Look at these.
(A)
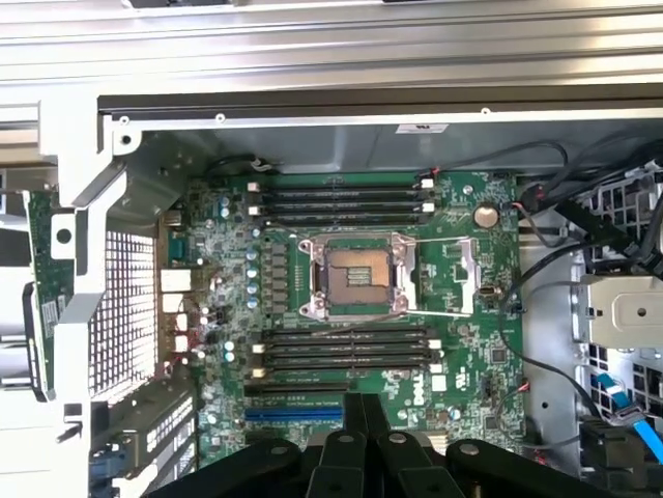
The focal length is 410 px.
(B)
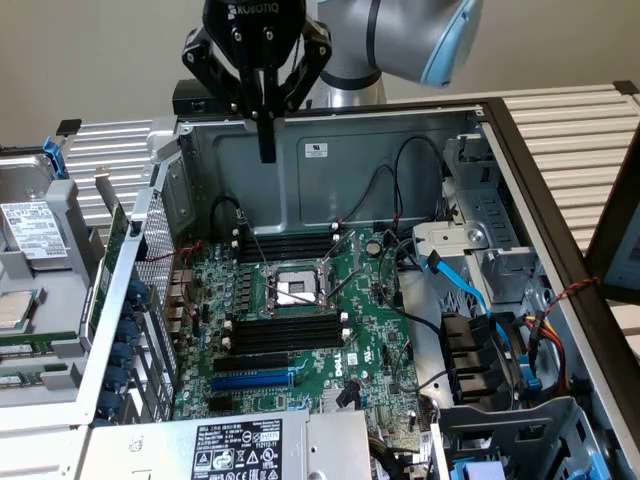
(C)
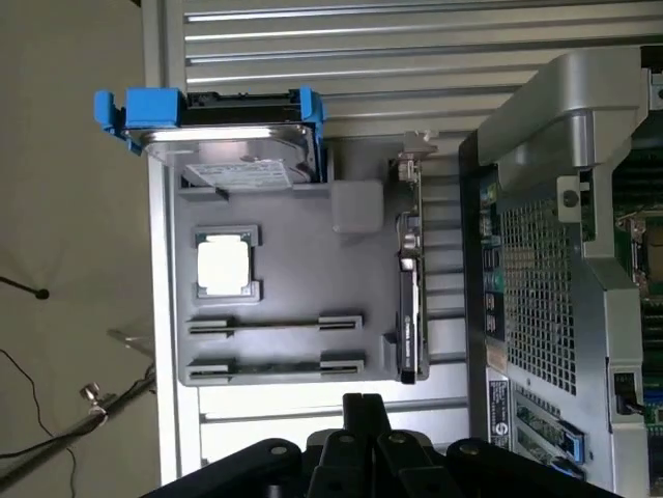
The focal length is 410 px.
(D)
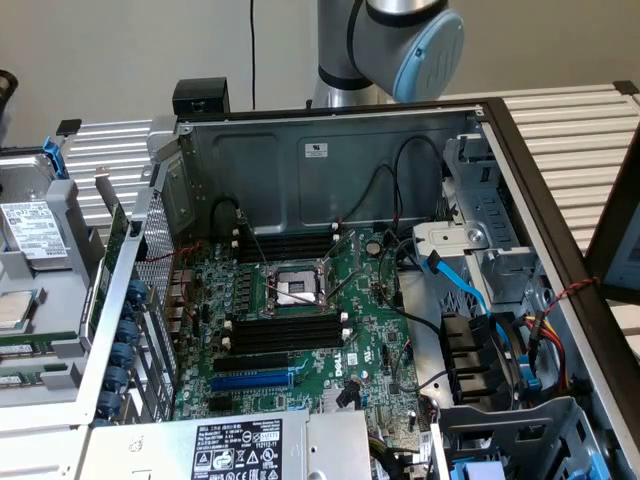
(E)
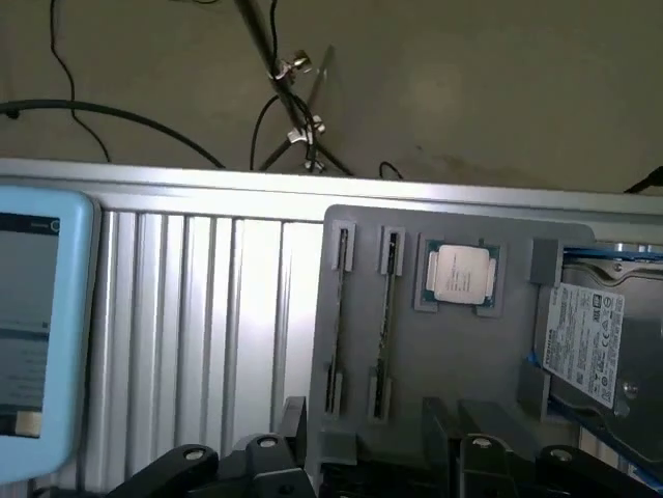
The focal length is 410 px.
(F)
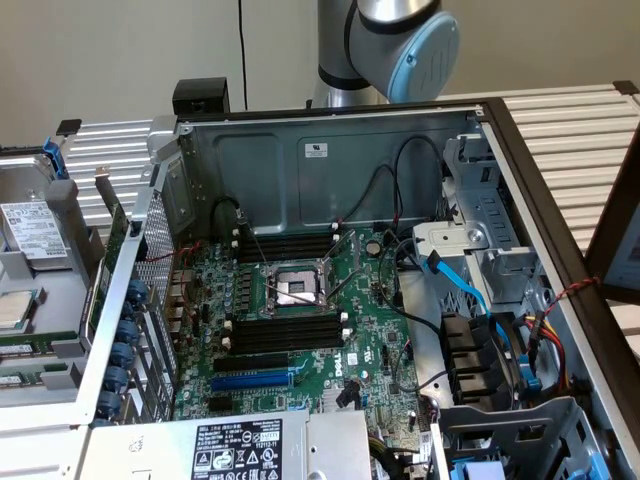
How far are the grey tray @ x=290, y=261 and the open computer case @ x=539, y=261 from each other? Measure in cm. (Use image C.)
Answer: Around 19.5 cm, point to point.
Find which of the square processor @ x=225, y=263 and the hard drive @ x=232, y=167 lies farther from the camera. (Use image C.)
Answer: The square processor is further away.
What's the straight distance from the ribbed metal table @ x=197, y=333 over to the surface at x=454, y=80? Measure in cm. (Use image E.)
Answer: About 111.9 cm.
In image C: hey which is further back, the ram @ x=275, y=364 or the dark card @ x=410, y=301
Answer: The farther one is the ram.
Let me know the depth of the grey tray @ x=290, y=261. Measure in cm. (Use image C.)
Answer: I'd say 35.6 cm.
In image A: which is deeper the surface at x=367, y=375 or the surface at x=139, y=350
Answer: The surface at x=367, y=375, I'd say.
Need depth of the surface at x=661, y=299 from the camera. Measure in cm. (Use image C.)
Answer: It's about 34.3 cm away.
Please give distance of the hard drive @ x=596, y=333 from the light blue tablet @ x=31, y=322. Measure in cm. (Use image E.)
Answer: approx 38.3 cm
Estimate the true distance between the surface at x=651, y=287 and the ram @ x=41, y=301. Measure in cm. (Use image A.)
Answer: About 42.9 cm, straight-line.
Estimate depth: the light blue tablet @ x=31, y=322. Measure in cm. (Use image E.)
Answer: About 30.1 cm from the camera.
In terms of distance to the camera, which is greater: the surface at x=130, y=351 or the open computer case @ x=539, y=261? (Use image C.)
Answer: The surface at x=130, y=351 lies farther out.
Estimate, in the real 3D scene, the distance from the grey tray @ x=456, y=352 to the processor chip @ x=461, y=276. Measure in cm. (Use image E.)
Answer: 6.2 cm or so.
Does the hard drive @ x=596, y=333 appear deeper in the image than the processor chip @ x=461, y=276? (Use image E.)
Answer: no
